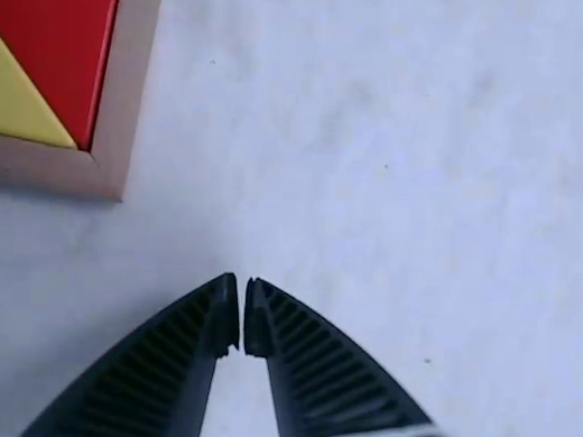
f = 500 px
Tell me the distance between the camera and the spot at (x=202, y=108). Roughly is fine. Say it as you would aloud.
fifteen centimetres
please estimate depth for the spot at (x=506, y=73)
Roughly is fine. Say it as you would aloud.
seventeen centimetres
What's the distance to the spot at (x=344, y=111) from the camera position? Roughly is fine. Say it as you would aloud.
sixteen centimetres
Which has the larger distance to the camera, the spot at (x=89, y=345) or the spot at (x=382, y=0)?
the spot at (x=382, y=0)
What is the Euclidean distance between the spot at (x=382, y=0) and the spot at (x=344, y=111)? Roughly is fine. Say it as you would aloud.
four centimetres
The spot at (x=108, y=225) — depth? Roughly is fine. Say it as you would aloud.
fourteen centimetres
